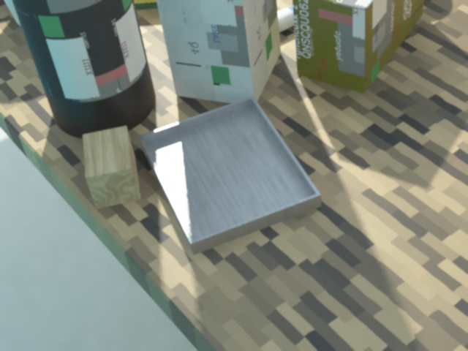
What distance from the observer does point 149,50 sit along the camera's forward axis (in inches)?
28.71

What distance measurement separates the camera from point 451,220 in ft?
1.81

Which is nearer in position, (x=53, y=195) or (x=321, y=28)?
(x=321, y=28)

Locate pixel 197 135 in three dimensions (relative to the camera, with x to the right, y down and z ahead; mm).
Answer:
(-29, -32, 636)

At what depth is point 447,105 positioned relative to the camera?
24.93 inches

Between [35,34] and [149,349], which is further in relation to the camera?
[149,349]

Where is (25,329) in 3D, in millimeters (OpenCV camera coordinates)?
(-358, 265, 1379)

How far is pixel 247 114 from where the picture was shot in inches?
25.48

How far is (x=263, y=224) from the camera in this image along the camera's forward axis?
561 mm

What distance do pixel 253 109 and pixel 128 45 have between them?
114mm

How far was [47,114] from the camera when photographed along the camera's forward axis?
0.68m

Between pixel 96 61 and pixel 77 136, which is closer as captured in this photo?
pixel 96 61

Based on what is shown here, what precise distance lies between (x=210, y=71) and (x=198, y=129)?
4.8cm

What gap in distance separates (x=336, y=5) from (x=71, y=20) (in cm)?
19.8

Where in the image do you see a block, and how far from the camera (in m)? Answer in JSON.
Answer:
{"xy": [110, 167], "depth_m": 0.577}

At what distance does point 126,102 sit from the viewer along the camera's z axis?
2.083 feet

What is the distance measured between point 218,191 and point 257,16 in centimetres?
14.3

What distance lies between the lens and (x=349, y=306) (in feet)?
1.67
